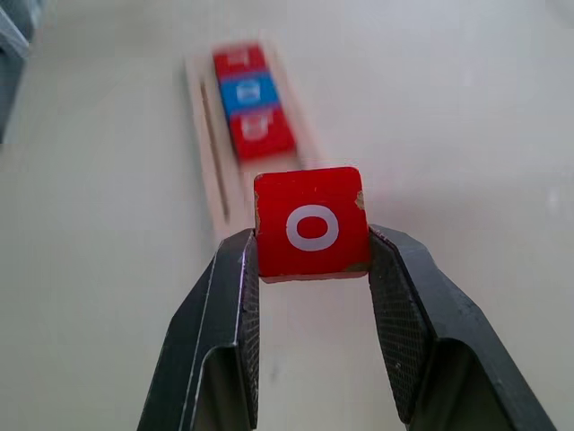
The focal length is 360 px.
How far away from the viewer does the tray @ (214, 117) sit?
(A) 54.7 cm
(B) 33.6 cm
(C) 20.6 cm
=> C
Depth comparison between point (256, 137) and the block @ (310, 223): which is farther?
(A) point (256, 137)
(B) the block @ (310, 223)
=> A
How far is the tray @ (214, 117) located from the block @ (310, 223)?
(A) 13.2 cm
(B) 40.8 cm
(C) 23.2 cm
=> A
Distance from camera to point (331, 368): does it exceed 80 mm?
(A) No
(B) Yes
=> B
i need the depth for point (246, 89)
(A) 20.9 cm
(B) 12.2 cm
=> A
